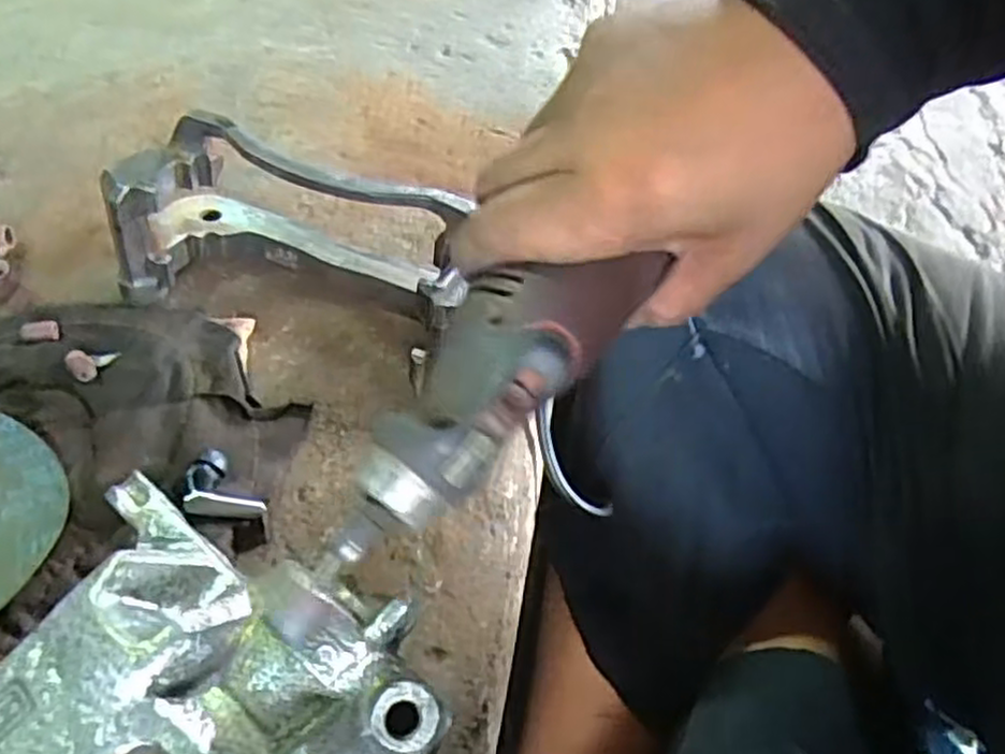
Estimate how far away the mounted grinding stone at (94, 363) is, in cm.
34.5
